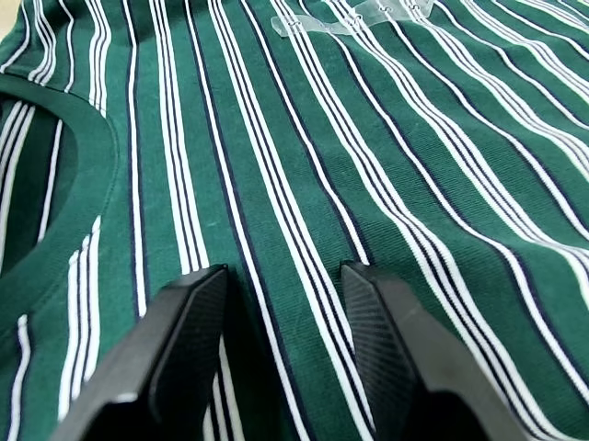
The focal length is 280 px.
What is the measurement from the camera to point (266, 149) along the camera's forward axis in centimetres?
12.9

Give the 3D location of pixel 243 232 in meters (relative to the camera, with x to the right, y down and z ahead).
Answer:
(-0.020, -0.002, 0.108)

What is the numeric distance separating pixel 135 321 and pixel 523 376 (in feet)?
0.400

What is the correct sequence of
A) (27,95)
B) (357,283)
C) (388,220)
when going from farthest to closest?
(27,95) → (388,220) → (357,283)

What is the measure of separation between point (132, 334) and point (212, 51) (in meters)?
0.167

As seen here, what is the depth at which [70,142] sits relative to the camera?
0.132 meters

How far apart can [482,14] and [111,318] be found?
27.3cm

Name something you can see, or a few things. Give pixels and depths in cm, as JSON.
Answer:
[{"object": "T-shirt", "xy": [387, 155], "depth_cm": 12.7}]

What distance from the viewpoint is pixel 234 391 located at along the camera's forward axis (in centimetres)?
8.5

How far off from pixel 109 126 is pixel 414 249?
0.150 meters

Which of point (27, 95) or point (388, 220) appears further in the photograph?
point (27, 95)

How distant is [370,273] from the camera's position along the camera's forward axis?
0.078 metres

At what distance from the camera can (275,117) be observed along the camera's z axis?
140mm

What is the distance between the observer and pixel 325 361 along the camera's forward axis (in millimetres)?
86

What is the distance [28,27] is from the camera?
0.179m

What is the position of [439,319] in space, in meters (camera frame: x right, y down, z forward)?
(0.047, 0.027, 0.090)

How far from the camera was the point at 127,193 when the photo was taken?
0.118 m

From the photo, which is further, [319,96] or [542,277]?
[319,96]
